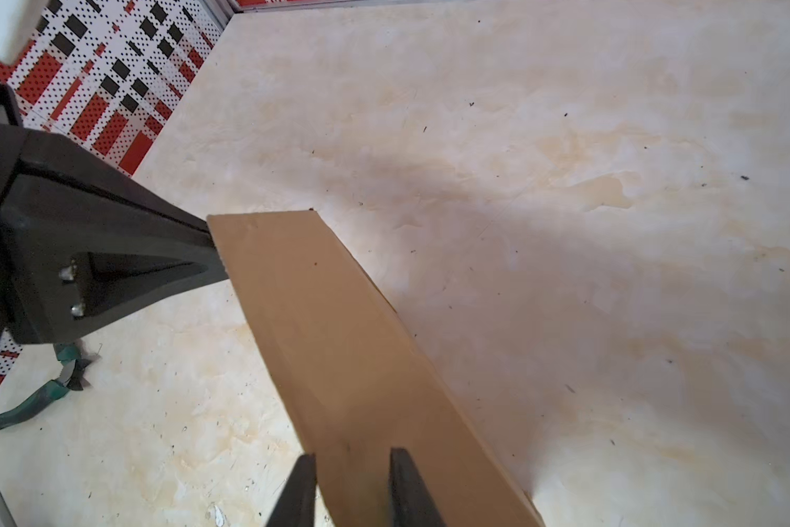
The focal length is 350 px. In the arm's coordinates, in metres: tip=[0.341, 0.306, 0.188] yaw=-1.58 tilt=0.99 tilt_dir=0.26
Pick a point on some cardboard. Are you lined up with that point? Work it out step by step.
Cardboard: at (364, 393)
Spot straight below the gripper: (352, 477)
Error right in the picture ≈ 0.001 m
Error up in the picture ≈ 0.023 m
Picture right, in the arm's axes = (cos(yaw), sin(yaw)) = (cos(-1.58), sin(-1.58)) = (-0.009, -1.000)
Picture up, in the arm's axes = (-sin(yaw), cos(yaw)) = (1.000, -0.009)
Move = error right × picture right + error up × picture up = 0.001 × (-0.009, -1.000) + 0.023 × (1.000, -0.009) = (0.023, -0.001) m
New position = tip + move = (0.341, 0.306) + (0.023, -0.001) = (0.364, 0.305) m
Distance to move = √(0.023² + (-0.001)²) = 0.023 m
Lined up (within 0.02 m)? 0.023 ≥ 0.02, so no
